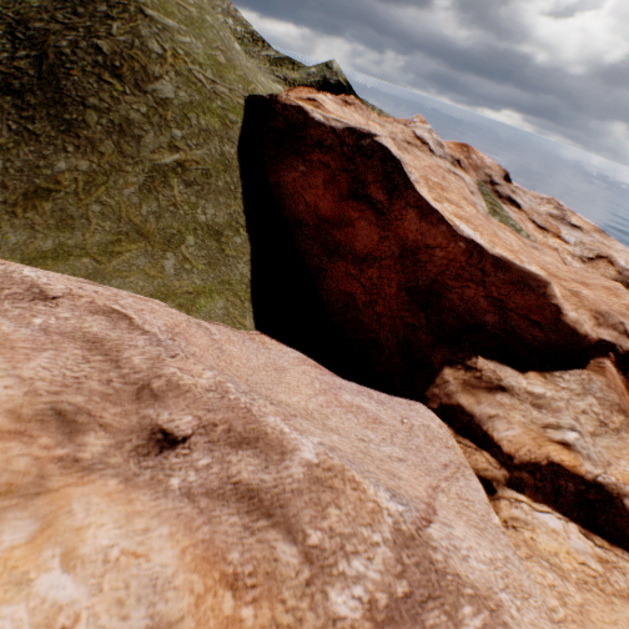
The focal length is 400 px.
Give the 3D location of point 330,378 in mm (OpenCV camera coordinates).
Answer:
(675, 2895, 18748)

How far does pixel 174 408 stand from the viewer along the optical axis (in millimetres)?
12447

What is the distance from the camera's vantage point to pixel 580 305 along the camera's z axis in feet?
79.5

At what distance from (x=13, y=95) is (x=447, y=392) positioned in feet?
86.1

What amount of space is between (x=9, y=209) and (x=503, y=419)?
24.4 m

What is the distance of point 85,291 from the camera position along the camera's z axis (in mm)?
14676

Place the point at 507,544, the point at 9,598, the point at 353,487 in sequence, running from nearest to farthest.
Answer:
the point at 9,598 → the point at 353,487 → the point at 507,544

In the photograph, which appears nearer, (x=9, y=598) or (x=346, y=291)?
(x=9, y=598)

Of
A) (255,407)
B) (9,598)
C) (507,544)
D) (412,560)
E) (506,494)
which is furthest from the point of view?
(506,494)

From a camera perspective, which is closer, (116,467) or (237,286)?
(116,467)

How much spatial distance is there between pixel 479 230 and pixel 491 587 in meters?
17.2

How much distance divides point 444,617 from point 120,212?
747 inches

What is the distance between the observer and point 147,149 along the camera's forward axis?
20.0 meters

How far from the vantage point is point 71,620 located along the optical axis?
862 centimetres

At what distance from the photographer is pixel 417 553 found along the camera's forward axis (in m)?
10.8

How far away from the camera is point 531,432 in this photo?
19607 millimetres

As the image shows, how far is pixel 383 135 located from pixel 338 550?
1994 cm

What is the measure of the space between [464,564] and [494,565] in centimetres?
130

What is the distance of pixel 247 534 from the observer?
1030 centimetres

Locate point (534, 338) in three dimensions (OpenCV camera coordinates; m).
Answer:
(12.39, 1.27, 23.31)

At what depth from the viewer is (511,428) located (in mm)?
19519

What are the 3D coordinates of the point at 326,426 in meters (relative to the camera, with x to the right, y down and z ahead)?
(0.39, 3.98, 14.78)

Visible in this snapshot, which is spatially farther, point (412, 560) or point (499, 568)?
point (499, 568)
